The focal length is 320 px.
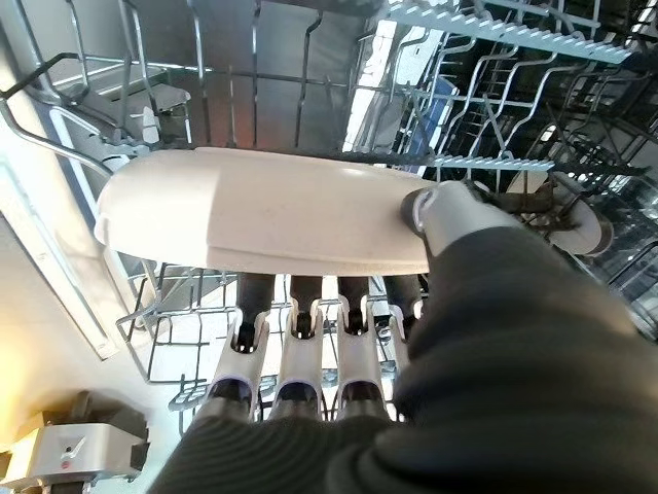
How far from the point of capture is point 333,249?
0.10 metres

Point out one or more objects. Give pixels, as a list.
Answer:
- cream plate (257, 210)

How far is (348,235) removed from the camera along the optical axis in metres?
0.10
